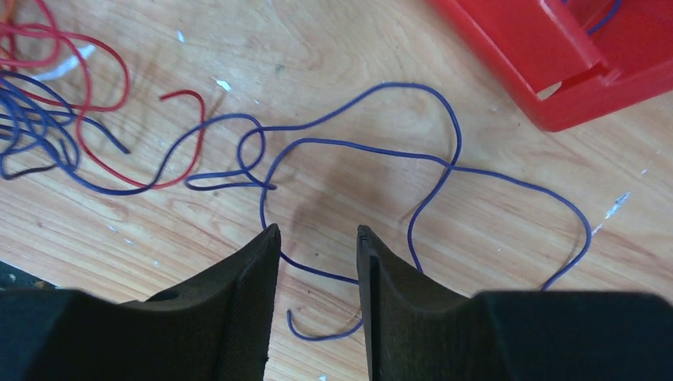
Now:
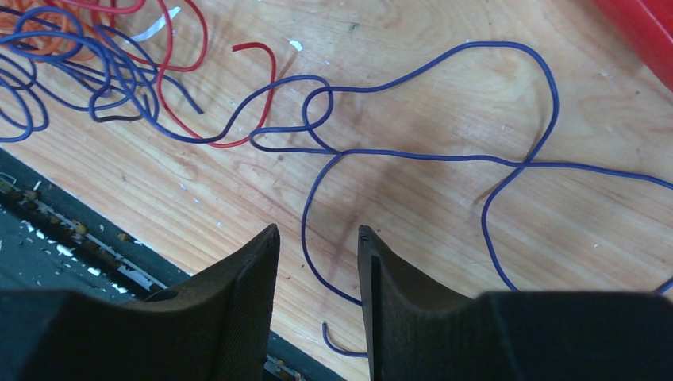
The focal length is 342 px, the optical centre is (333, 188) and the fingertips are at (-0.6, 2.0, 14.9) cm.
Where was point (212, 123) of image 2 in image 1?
[140, 163]
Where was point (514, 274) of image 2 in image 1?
[438, 280]
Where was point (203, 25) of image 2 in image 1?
[122, 64]
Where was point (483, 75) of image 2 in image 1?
[399, 111]
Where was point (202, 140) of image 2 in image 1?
[132, 183]
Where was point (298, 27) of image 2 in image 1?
[224, 68]
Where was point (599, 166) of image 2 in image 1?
[497, 184]
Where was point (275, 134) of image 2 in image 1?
[212, 175]
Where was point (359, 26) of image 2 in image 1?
[284, 68]
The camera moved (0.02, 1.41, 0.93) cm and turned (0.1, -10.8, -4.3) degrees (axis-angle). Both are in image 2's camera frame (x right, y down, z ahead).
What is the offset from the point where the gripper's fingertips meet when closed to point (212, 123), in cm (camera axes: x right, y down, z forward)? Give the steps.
Same point in image 1: (140, 163)
Lens distortion: small
With the camera's turn undone = (140, 163) rotated by (-0.1, 10.8, 4.3) degrees = (220, 155)
Disparity in y = 155 - 123 = 32 px
Pixels from centre = 155 - 188 = -33 px
Depth = (focal length × move down - pixels from centre × move ahead) / disparity = (342 × 1.41 - (-33) × 0.93) / 32 = (482.22 - (-30.69)) / 32 = 512.91 / 32 = 16.0 cm
Right of the camera = (x - centre x) × depth / focal length = (212 - 333) × 16.0 / 342 = -5.7 cm
Down from the camera = (y - centre y) × depth / focal length = (123 - 188) × 16.0 / 342 = -3.0 cm
From the fingertips = (right, down, depth) - fingertips = (-5.7, -3.0, 16.0) - (-0.6, 2.0, 14.9) = (-5.1, -5.0, 1.1) cm
Is that point where the fingertips would close? no
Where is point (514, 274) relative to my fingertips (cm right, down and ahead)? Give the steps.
Same point in image 1: (438, 280)
Lens distortion: small
With the camera's turn undone = (438, 280) rotated by (-0.1, 10.8, 4.3) degrees = (506, 299)
Disparity in y = 299 - 274 = 25 px
Pixels from centre = 299 - 188 = 111 px
Depth = (focal length × move down - pixels from centre × move ahead) / disparity = (342 × 1.41 - 111 × 0.93) / 25 = (482.22 - 103.23) / 25 = 378.99 / 25 = 15.2 cm
Right of the camera = (x - centre x) × depth / focal length = (514 - 333) × 15.2 / 342 = 8.0 cm
Down from the camera = (y - centre y) × depth / focal length = (274 - 188) × 15.2 / 342 = 3.8 cm
From the fingertips = (right, down, depth) - fingertips = (8.0, 3.8, 15.2) - (-0.6, 2.0, 14.9) = (8.6, 1.8, 0.3) cm
Is that point where the fingertips would close? no
